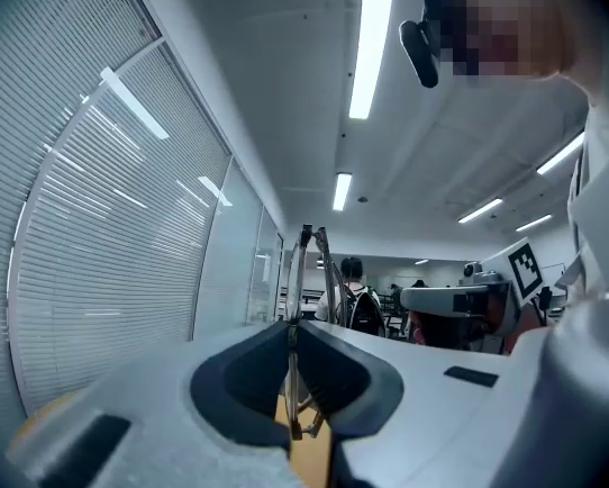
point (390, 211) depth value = 4330 mm
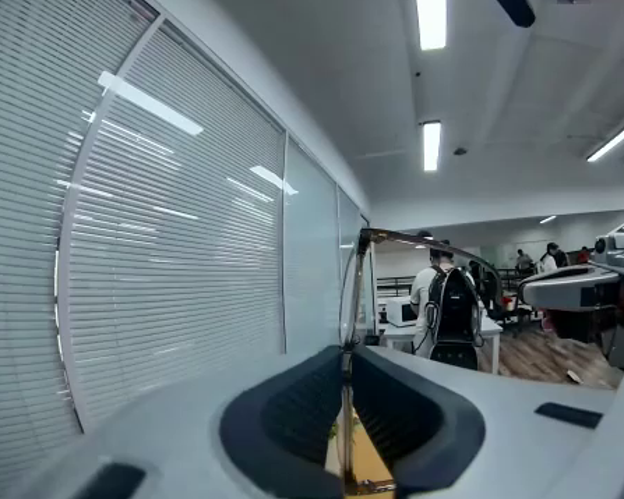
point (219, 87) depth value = 908 mm
